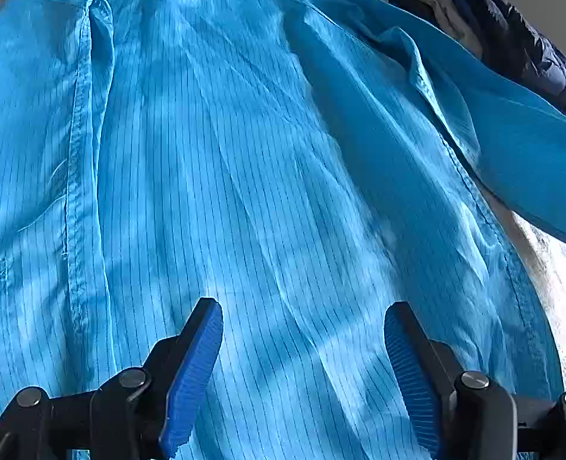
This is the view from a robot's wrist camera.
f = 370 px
I'm wondering how far the point at [251, 21] is from the point at [367, 384].
a) 0.37 m b) 0.17 m
Answer: a
What's the z-distance of the point at [251, 21] from the camera?
a) 0.36 m b) 0.96 m c) 0.22 m d) 0.59 m
Answer: a
What's the depth of the point at [206, 28] in this frame?
a) 0.64 m b) 1.28 m c) 0.32 m
Answer: c
Compute the depth of the point at [367, 384] in camera coordinates.
a) 0.42 m b) 0.19 m c) 0.28 m
Answer: b
Camera distance of the point at [273, 129]?
a) 0.28 m b) 0.52 m
Answer: a
